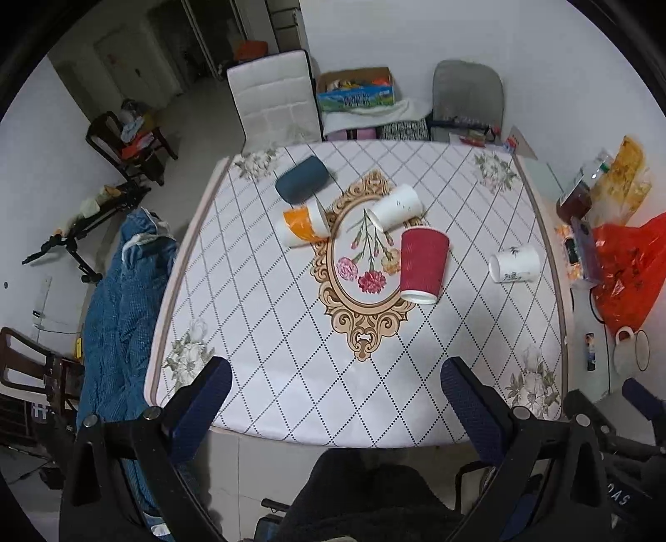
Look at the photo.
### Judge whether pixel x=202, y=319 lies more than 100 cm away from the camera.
No.

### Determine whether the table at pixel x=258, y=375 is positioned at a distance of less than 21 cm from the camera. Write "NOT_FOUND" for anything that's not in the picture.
No.

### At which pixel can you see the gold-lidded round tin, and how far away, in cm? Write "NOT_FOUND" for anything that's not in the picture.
NOT_FOUND

